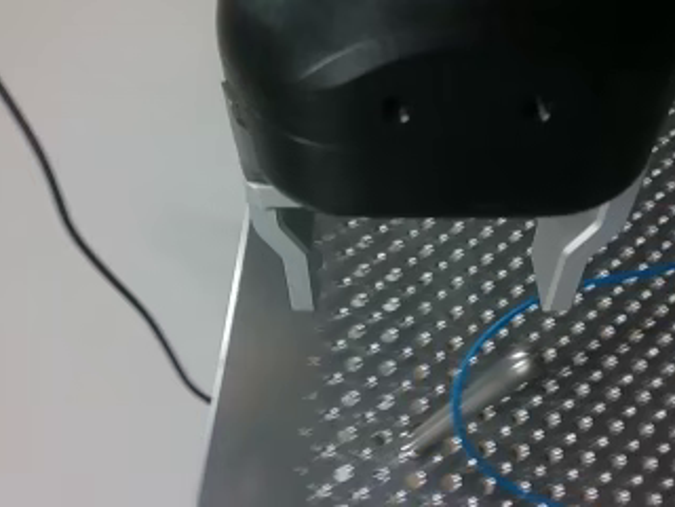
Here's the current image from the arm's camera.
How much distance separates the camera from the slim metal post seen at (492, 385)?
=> Around 23.3 cm
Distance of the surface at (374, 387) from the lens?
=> Around 36.0 cm
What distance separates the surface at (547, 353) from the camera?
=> Around 38.6 cm
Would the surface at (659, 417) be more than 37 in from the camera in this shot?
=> No
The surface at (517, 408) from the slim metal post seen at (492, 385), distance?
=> Around 14.9 cm
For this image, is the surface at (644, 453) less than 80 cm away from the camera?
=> Yes
